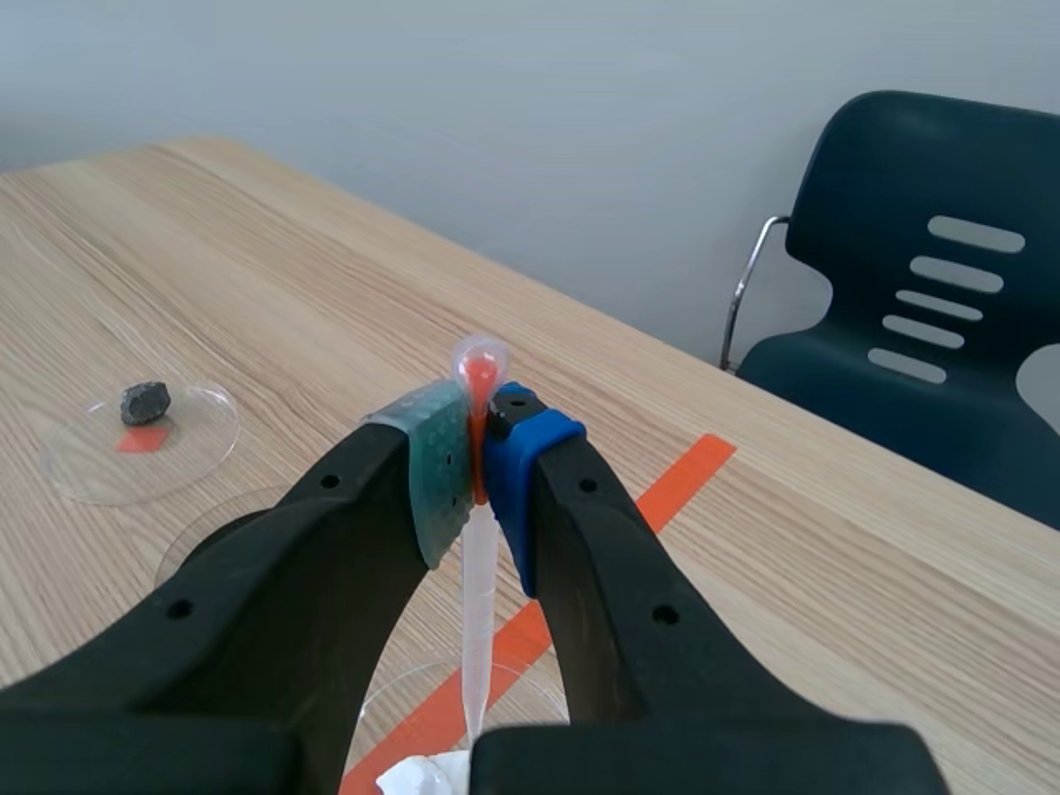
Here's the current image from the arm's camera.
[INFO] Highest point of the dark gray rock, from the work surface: 0.02 meters.
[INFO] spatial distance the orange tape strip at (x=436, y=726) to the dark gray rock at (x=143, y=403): 0.23 meters.
